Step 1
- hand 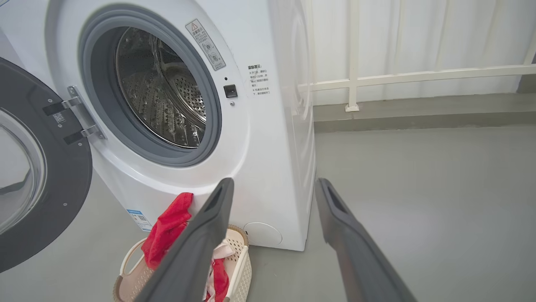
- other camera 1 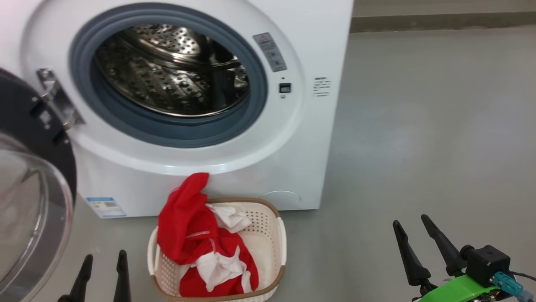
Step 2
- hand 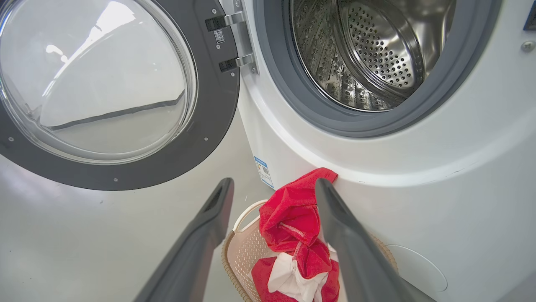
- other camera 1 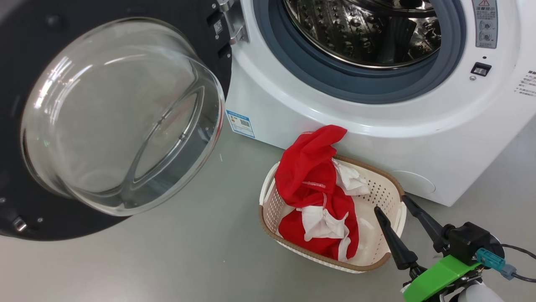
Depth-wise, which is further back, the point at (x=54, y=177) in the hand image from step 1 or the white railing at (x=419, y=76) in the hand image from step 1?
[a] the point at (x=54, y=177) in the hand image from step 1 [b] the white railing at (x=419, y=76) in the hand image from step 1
b
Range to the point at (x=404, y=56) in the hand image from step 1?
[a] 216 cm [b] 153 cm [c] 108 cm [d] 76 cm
c
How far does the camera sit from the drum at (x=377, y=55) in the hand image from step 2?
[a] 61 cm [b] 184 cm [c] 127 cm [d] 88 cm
a
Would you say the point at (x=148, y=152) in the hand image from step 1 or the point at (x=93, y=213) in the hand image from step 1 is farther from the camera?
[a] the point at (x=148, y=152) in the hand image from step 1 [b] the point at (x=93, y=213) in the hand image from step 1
b
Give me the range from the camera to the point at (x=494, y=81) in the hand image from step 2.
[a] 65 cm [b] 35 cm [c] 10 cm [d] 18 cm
d
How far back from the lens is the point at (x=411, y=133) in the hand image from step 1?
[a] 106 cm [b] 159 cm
a
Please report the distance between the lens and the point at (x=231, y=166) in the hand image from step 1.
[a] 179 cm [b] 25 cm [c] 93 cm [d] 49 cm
d
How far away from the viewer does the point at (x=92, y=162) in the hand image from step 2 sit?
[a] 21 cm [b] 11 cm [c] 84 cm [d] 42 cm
d
